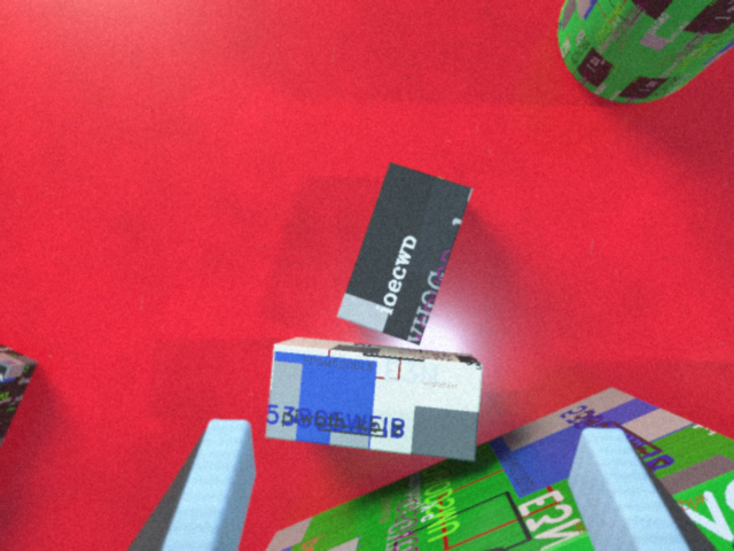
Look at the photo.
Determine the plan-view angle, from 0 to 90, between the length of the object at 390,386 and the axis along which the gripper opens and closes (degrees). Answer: 4
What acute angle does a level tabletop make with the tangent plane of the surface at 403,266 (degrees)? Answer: 0
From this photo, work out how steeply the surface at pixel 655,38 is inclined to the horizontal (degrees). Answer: 90
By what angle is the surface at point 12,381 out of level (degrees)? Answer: 90
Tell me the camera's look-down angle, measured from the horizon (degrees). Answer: 84
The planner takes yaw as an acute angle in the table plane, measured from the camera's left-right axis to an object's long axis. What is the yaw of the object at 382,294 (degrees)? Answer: 71
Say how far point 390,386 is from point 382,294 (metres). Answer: 0.04
